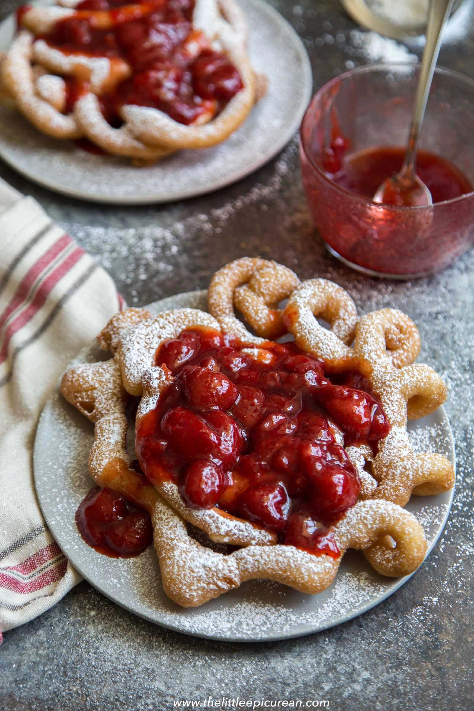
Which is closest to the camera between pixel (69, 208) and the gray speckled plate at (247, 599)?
the gray speckled plate at (247, 599)
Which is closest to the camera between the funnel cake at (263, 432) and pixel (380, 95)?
the funnel cake at (263, 432)
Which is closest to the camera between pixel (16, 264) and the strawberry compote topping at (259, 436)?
the strawberry compote topping at (259, 436)
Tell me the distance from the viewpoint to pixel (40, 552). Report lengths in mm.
571 mm
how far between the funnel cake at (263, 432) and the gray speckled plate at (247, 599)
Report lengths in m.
0.084 m
